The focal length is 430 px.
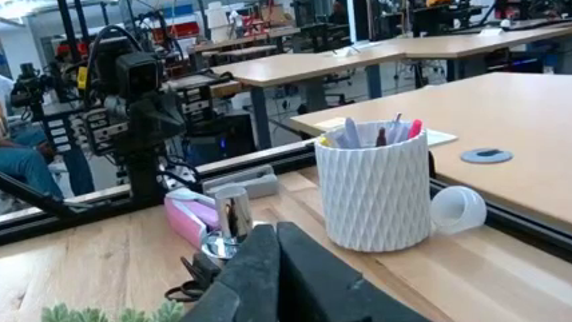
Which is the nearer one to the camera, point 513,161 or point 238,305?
point 238,305

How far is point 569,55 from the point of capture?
2.825 m

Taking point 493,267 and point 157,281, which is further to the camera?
point 157,281

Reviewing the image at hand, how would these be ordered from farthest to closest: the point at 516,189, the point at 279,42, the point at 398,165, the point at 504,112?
the point at 279,42
the point at 504,112
the point at 516,189
the point at 398,165

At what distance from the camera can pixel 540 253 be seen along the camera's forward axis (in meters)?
0.410

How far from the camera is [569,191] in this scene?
523 millimetres

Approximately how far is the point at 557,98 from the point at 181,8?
3.742 metres

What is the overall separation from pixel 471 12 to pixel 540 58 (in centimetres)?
74.2

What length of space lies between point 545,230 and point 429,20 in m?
3.262

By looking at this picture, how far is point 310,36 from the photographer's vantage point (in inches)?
168.80

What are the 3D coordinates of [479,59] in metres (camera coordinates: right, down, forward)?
(1.074, -0.569, 2.592)

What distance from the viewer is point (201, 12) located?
13.428 ft

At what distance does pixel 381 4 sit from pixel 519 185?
3.601 meters

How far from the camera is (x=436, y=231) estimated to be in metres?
0.465

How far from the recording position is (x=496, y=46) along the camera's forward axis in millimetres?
2545

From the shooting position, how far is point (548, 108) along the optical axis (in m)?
0.854

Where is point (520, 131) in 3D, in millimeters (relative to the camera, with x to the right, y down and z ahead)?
(373, -46, 743)

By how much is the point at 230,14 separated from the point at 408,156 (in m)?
4.002

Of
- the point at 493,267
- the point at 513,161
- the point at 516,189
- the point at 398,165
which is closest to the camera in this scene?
the point at 493,267

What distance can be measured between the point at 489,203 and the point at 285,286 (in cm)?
49.4

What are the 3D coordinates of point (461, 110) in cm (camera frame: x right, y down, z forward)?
(34.3, -9.9, 90.4)

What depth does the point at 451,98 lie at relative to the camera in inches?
39.28

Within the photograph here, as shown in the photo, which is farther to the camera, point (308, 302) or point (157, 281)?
point (157, 281)
